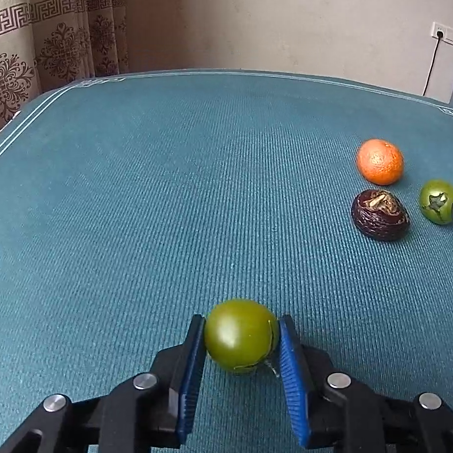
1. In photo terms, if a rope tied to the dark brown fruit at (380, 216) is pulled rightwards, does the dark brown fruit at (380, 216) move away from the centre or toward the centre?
Away from the centre
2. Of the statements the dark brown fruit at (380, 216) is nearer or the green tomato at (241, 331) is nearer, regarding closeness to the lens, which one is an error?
The dark brown fruit is nearer
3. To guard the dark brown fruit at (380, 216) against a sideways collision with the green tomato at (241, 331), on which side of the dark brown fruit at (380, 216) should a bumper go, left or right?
Left
